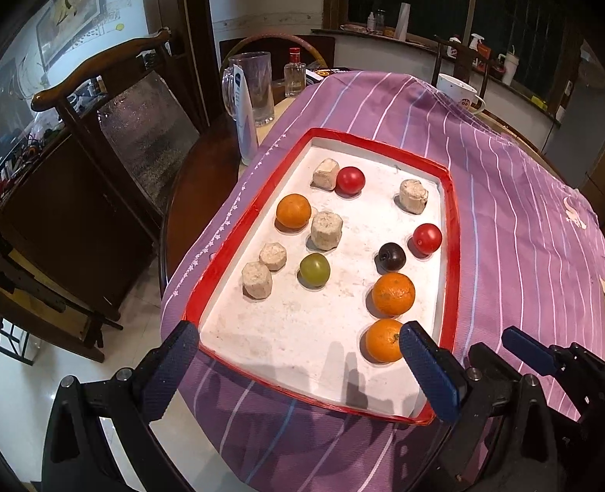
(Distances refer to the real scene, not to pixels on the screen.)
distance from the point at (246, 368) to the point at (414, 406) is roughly 140 mm
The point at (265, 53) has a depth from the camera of 331 mm.
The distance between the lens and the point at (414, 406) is 143 mm.
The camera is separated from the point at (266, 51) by 1197 mm.
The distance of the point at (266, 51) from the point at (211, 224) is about 1597 mm.
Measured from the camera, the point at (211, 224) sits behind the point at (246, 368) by 106 mm.
